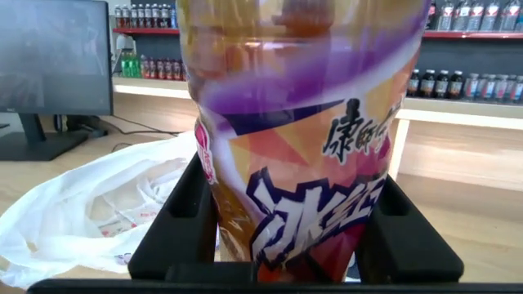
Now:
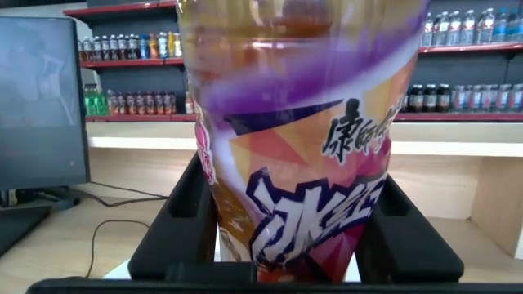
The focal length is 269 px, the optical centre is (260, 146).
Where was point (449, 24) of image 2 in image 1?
[470, 9]
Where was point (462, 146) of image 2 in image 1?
hidden
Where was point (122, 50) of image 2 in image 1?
[155, 18]
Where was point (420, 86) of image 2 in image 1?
[432, 71]
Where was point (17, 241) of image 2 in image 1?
[67, 150]
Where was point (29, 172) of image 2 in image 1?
[75, 104]
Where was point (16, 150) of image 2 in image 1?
[68, 89]
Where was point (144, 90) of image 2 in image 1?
[172, 57]
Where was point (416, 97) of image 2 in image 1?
[427, 82]
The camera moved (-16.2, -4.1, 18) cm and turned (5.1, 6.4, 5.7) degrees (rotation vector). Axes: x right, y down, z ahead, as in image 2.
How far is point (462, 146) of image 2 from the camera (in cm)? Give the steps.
Same point in image 1: hidden, so can't triangulate
Depth by eye ~ 36.8 cm
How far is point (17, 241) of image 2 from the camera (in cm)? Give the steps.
Same point in image 1: (67, 150)
Lens distortion: small
With the camera's turn undone = (67, 150) rotated by (-5.1, -6.4, -5.7) degrees = (18, 198)
Shift in y = 198 - 241 = -43 px
Pixels from centre = 198 - 146 = 52 px
Depth = (focal length * move down - pixels from centre * move ahead) / shift = (269 * (-4.1) - 52 * 18) / (-43) = (-1102.9 - 936) / (-43) = -2038.9 / (-43) = 47.4 cm
